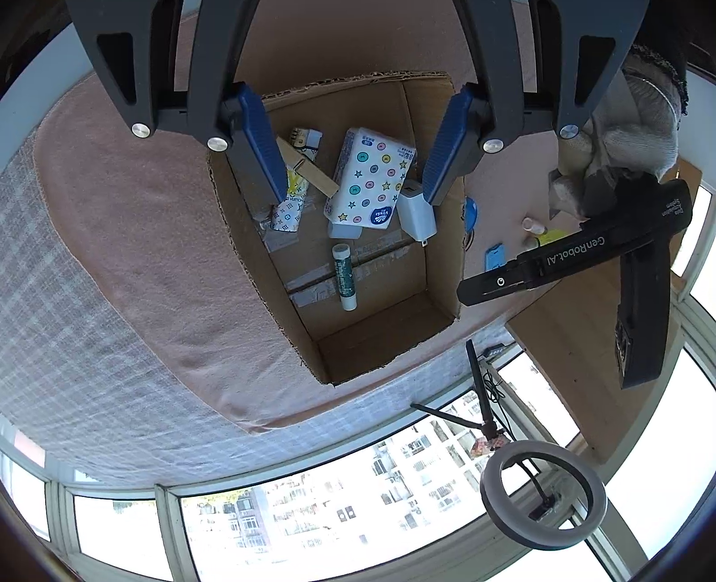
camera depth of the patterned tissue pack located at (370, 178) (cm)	19.7
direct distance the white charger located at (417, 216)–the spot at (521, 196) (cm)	21.6
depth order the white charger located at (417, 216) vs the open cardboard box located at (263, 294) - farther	white charger
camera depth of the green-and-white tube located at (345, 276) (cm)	26.2
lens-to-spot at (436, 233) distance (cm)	26.7
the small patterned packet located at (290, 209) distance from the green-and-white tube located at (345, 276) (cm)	8.7
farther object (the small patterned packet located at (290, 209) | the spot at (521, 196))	spot at (521, 196)
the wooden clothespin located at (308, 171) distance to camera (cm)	18.2
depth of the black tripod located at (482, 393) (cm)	44.3
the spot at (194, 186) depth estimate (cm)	18.1
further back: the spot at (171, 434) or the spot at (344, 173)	spot at (171, 434)
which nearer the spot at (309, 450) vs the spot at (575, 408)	spot at (575, 408)
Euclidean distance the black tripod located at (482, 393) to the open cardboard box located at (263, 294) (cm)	45.0
